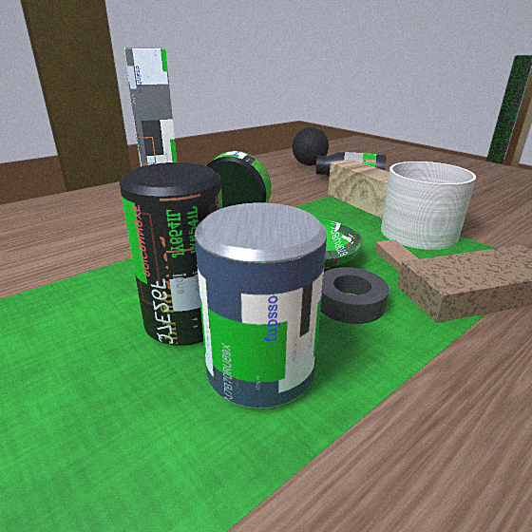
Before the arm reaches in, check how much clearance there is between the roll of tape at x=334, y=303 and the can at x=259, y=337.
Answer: Around 0.046 meters.
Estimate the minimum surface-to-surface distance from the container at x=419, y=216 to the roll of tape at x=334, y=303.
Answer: Around 0.111 meters.
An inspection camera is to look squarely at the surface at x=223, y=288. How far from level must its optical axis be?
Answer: Around 0°.
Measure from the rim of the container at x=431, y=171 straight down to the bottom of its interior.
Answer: Around 0.072 meters.
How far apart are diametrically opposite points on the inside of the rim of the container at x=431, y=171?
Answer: Around 0.084 meters.
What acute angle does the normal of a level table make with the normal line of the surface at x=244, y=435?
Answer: Around 0°.
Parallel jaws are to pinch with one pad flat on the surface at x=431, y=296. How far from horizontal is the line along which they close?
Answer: Around 0°.
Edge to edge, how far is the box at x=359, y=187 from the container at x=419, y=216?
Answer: Around 0.006 meters.
